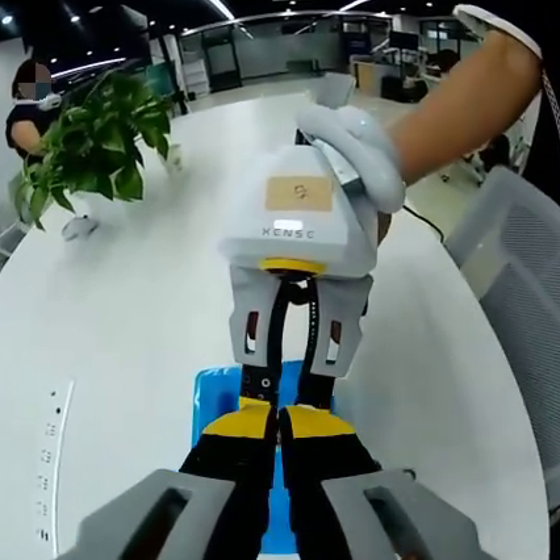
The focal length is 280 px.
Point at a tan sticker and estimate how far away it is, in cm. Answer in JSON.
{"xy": [287, 193], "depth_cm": 10.1}
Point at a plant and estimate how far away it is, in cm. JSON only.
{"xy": [91, 155], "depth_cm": 39.3}
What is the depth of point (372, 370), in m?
0.27
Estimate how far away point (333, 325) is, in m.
0.16
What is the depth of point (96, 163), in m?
0.40
